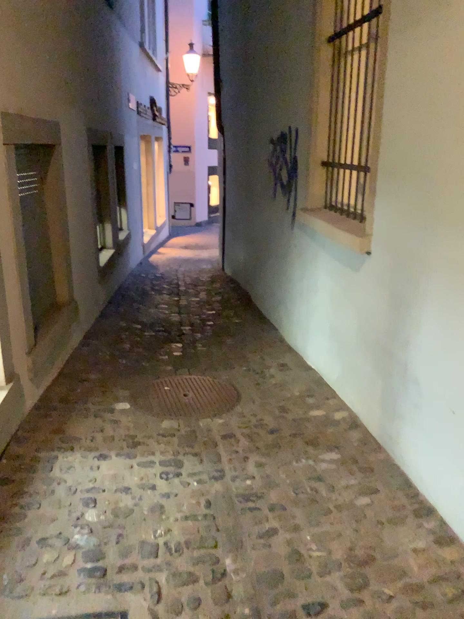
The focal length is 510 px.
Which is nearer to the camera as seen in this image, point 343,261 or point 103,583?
point 103,583

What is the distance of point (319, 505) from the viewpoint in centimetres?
217

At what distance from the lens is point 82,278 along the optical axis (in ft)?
13.8

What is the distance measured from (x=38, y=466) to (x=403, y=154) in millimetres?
2191

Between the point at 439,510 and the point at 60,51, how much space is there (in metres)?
3.72

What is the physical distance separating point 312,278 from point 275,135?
150 centimetres

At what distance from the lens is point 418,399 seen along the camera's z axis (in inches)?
87.5

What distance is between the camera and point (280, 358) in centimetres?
400

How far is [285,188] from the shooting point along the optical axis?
175 inches

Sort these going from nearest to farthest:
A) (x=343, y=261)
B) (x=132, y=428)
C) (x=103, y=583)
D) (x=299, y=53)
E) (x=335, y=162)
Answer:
(x=103, y=583) < (x=132, y=428) < (x=343, y=261) < (x=335, y=162) < (x=299, y=53)

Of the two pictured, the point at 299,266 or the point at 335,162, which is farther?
the point at 299,266

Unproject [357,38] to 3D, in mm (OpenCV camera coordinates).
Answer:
(764, -1591, 3102)

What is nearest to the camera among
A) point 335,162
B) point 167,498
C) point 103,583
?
point 103,583

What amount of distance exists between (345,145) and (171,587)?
8.95ft

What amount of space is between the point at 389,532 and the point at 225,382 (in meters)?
1.73

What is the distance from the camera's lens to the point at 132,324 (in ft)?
15.9

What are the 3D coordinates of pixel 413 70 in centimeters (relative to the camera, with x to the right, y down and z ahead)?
(77, -98, 216)

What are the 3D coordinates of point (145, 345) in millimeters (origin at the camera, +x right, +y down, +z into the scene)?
(-715, 358, 4273)

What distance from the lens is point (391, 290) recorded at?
8.11ft

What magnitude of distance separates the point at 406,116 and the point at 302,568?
187 centimetres

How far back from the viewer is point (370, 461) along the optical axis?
2465mm

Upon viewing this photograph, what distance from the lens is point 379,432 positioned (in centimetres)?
264

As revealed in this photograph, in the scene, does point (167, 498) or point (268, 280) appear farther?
point (268, 280)
